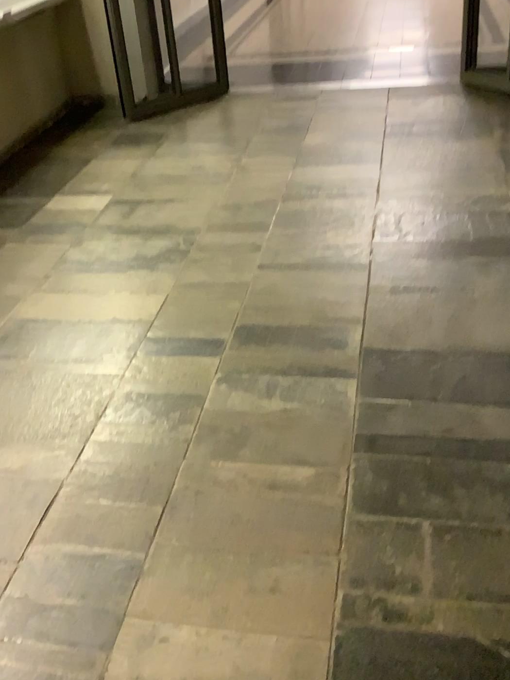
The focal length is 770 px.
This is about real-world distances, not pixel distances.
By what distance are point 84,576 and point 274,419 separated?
70 cm

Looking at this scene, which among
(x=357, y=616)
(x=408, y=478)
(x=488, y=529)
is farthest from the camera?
(x=408, y=478)

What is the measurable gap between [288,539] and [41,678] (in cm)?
62

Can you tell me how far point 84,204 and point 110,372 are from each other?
1.56 meters

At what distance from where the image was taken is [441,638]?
1.62m

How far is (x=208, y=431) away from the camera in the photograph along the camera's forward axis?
7.39 ft

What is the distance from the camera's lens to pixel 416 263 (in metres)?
3.01

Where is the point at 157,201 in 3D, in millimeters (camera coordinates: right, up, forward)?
(-485, 688, 3802)

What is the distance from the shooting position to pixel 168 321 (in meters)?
2.80

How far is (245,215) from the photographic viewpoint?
355cm

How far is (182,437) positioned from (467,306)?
1.13 metres

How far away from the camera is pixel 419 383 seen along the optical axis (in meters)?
2.35

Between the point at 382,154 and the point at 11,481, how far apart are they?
2.74 meters

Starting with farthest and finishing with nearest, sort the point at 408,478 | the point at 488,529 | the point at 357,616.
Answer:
the point at 408,478 > the point at 488,529 > the point at 357,616

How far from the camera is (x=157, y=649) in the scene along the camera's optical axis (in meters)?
1.65

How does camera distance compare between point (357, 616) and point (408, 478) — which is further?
point (408, 478)

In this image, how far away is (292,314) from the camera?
109 inches

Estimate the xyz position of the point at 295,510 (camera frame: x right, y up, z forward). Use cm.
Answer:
(10, -42, 196)

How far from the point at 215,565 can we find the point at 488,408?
0.91 meters

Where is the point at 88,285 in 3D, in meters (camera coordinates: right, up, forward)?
(-0.67, 0.22, 3.10)

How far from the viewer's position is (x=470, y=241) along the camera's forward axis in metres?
3.14

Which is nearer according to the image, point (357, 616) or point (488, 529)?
point (357, 616)
